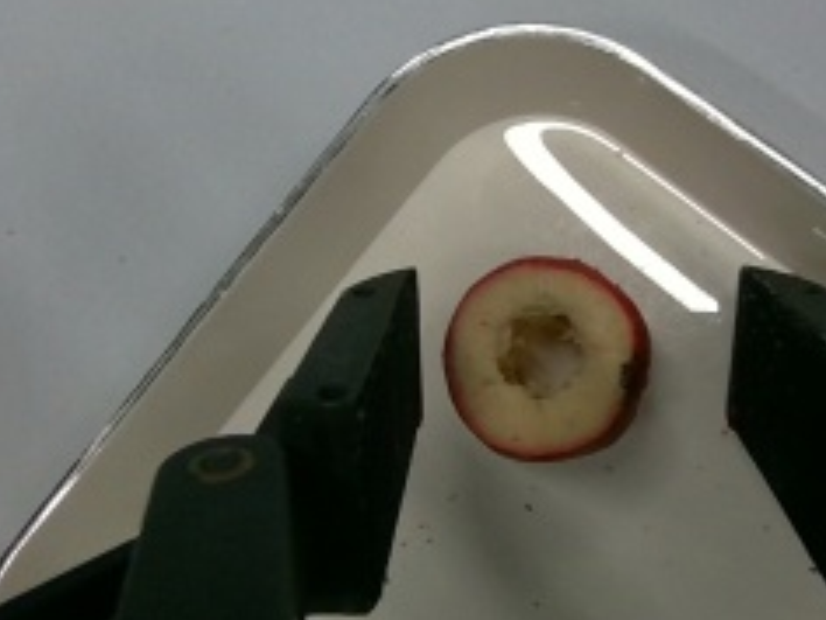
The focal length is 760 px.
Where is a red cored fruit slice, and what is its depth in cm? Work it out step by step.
Position in the image: (551, 334)
Opposite edges: (446, 359), (649, 359)
Span in pixels = 649 - 446 = 203 px
Physical span ~ 2.8 cm
Distance = focal length * physical span / span in pixels = 760 * 2.8 / 203 = 10.5 cm
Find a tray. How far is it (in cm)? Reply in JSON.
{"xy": [600, 572], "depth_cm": 11.7}
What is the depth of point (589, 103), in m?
0.121
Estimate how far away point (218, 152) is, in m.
0.144
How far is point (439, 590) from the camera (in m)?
0.122
